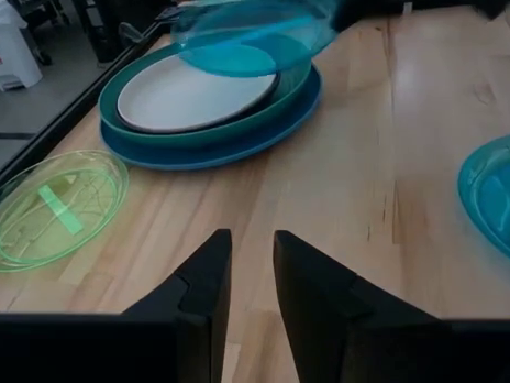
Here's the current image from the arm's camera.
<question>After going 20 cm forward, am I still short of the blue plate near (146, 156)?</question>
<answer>Yes.</answer>
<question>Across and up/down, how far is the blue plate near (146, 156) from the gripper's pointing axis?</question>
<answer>8.9 cm to the left; 3.5 cm down.</answer>
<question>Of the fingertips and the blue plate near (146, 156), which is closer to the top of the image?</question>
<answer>The blue plate near (146, 156).</answer>
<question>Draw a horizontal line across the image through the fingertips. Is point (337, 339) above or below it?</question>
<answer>Below.</answer>
